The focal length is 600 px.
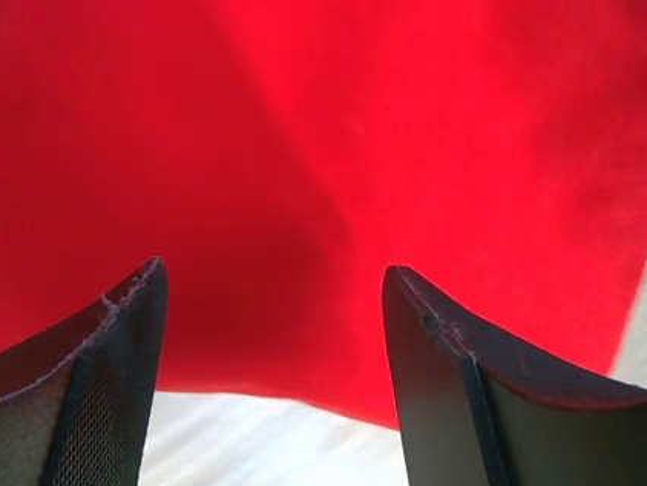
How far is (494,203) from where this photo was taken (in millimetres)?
223

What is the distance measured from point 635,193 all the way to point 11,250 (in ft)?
0.750

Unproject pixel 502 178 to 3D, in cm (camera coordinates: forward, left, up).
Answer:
(22.1, -6.5, 2.4)

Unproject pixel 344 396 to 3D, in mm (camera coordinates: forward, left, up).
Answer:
(220, -7, -54)

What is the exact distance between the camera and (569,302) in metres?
0.247

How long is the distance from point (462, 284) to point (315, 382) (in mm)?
65

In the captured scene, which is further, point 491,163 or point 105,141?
point 491,163

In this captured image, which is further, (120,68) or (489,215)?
(489,215)

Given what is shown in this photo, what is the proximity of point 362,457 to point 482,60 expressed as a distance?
15.3 cm

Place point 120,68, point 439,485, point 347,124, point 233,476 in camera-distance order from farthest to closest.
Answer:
point 233,476 > point 347,124 > point 120,68 > point 439,485

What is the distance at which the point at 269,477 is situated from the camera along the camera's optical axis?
0.223 m

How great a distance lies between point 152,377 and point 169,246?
2.40 inches

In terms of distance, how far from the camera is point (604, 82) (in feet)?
0.737

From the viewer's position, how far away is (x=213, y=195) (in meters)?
0.183

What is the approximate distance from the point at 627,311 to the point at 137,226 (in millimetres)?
204

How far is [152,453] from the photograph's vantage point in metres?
0.202

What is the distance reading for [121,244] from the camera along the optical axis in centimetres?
17.8

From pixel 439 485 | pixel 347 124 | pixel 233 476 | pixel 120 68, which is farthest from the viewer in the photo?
pixel 233 476

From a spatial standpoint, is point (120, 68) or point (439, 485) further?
point (120, 68)

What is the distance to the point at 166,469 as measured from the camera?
0.675ft

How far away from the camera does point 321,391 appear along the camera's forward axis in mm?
216

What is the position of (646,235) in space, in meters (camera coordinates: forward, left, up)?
(0.255, -0.133, 0.003)

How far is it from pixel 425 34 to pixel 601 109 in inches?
3.14
